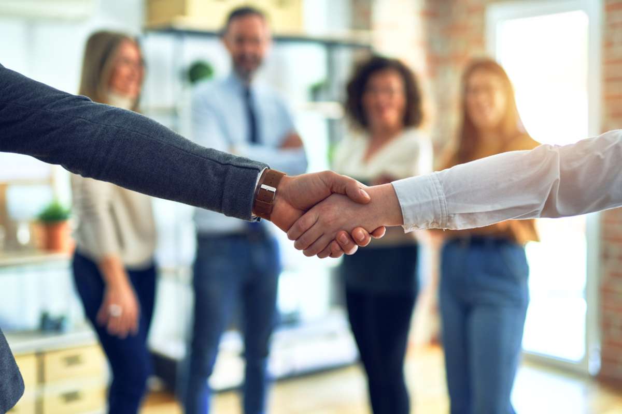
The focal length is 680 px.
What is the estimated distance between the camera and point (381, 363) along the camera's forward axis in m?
2.33

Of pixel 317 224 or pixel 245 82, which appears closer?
pixel 317 224

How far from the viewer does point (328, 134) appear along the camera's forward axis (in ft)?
13.6

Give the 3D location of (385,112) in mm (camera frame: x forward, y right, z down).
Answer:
(2527, 277, -354)

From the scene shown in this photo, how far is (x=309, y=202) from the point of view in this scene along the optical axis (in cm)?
160

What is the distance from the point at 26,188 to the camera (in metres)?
3.21

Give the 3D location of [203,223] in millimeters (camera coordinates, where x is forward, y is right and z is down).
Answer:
(2506, -397, 62)

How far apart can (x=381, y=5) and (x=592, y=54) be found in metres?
1.25

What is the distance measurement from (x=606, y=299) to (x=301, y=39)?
7.14ft

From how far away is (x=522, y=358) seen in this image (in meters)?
4.09

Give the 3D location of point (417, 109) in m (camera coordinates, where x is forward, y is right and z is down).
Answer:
(2.57, 0.40, -0.37)

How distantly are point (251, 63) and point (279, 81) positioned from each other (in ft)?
4.81

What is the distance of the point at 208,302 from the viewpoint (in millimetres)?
2434

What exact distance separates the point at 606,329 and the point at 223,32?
8.34 ft

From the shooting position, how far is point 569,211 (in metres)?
1.46

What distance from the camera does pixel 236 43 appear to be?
103 inches

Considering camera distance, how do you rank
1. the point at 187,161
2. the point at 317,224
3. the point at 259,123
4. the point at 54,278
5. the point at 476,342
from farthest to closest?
the point at 54,278 > the point at 259,123 > the point at 476,342 > the point at 317,224 > the point at 187,161

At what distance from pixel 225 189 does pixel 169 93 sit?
8.11 feet

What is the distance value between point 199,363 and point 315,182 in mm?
1128

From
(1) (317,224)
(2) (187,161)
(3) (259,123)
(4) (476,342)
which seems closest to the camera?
(2) (187,161)

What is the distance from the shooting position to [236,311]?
3.61 m

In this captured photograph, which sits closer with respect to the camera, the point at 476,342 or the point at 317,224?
the point at 317,224

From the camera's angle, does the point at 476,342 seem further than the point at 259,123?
No
